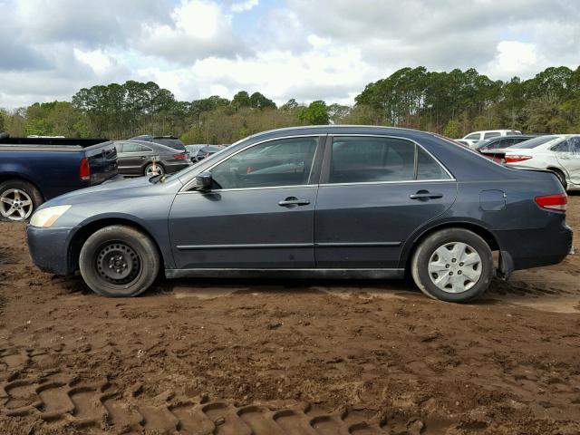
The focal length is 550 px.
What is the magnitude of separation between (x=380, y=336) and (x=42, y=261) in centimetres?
321

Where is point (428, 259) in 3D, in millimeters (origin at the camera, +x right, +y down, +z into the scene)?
(1225, 374, 4879)

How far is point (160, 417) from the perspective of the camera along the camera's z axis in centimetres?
289

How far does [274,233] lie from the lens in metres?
4.91

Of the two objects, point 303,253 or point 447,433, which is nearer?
point 447,433

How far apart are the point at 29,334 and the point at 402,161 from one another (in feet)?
11.2

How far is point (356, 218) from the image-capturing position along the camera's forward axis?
4.87 meters

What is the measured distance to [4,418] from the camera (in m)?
2.84

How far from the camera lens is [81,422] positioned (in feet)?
9.26

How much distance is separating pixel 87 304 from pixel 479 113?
62.4m

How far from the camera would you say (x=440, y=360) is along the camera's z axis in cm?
363

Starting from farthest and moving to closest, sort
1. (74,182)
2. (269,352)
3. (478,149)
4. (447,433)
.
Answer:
(478,149) → (74,182) → (269,352) → (447,433)

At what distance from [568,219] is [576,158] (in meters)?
4.15

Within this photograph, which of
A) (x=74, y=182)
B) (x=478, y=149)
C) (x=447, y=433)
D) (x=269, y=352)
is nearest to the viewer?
(x=447, y=433)

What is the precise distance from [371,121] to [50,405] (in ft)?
146

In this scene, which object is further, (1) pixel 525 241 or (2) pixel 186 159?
(2) pixel 186 159

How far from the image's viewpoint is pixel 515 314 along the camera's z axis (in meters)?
4.66

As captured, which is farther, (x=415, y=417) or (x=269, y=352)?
(x=269, y=352)

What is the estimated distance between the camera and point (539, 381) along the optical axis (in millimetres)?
3361

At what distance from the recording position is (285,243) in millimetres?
4922

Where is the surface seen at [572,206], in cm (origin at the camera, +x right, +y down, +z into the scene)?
(603, -24, 1175)

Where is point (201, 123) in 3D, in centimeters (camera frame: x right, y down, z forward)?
(-1023, -1086, 6375)

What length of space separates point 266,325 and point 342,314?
67 centimetres
